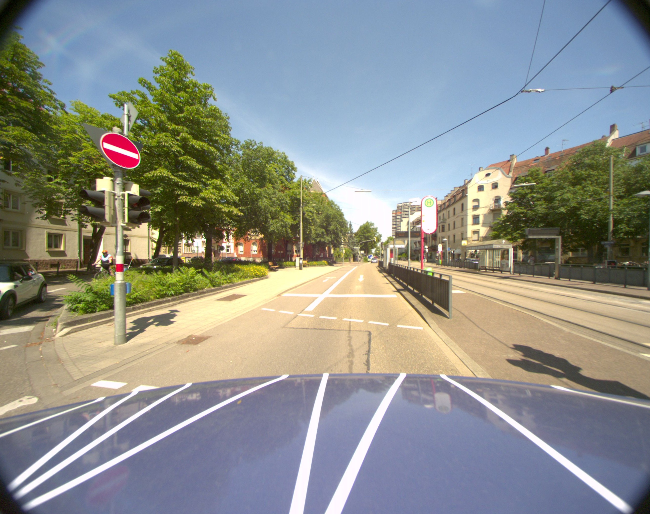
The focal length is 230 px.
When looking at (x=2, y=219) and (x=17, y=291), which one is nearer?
(x=17, y=291)

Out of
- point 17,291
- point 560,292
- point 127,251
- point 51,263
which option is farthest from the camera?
point 127,251

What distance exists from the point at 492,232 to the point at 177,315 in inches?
2195

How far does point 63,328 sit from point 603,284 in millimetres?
20421

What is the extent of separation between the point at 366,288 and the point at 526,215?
30.2 meters

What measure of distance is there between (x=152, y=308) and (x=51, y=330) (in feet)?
6.32

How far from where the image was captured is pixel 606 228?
68.5 feet

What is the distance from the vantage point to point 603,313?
7.62 meters

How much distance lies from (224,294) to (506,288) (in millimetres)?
15708

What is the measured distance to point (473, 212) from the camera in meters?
49.3

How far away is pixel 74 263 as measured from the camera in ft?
74.6

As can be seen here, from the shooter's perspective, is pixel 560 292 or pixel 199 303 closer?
pixel 199 303

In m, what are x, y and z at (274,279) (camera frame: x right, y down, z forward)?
(-3.37, 1.32, 15.00)

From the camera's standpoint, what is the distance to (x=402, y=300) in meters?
9.12

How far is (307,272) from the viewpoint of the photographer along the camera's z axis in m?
22.1

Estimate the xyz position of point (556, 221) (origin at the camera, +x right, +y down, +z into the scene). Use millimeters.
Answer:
(22920, -3722, 22685)

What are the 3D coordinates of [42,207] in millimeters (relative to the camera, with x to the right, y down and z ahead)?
(-25004, -4567, 20082)

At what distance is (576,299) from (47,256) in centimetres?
3773

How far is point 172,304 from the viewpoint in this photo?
7.40 m

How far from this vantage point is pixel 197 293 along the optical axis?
29.9 feet

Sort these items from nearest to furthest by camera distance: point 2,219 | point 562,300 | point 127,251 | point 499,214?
1. point 562,300
2. point 2,219
3. point 127,251
4. point 499,214

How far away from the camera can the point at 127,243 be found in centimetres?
2843

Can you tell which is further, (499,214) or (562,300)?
(499,214)
